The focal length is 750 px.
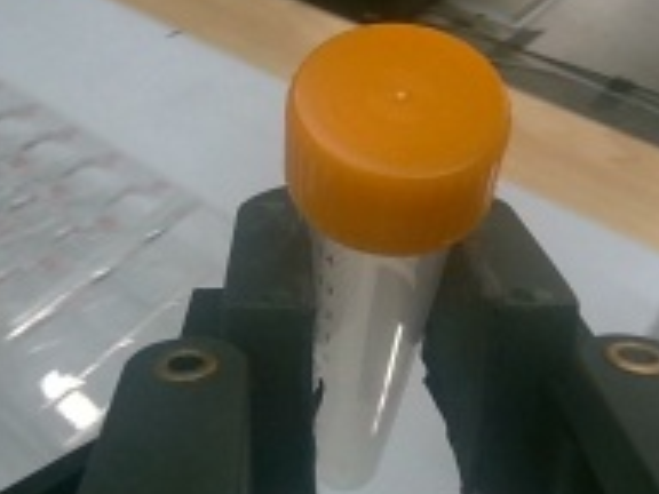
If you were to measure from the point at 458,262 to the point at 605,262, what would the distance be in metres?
0.276

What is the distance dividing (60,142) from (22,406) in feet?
0.333

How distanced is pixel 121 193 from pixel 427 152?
217mm

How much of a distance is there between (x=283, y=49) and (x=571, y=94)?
127.8cm

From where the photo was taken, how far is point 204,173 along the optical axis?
372 millimetres

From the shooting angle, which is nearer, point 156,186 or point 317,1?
point 156,186

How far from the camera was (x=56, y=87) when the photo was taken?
421 millimetres

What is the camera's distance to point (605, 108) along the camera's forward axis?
5.220ft

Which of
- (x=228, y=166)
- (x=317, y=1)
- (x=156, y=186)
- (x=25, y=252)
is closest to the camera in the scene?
(x=25, y=252)

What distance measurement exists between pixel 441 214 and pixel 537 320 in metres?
0.020

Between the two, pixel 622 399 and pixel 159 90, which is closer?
pixel 622 399

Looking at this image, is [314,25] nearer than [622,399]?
No

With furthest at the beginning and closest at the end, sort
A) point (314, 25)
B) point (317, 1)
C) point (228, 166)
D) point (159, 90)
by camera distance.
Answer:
1. point (317, 1)
2. point (314, 25)
3. point (159, 90)
4. point (228, 166)

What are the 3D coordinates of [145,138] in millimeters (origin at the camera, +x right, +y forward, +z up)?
(-97, 391, 57)

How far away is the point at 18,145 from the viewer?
0.277m

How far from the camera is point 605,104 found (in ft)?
5.243

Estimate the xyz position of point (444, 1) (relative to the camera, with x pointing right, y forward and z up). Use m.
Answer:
(0.285, 1.865, 0.610)

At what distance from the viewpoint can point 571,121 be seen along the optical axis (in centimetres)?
44.1

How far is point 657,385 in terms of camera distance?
7.0 centimetres

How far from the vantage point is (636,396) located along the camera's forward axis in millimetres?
68

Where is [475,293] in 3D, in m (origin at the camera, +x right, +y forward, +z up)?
(0.015, 0.078, -0.005)

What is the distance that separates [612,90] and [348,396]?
1.688 m

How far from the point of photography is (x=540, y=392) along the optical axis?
7.8cm
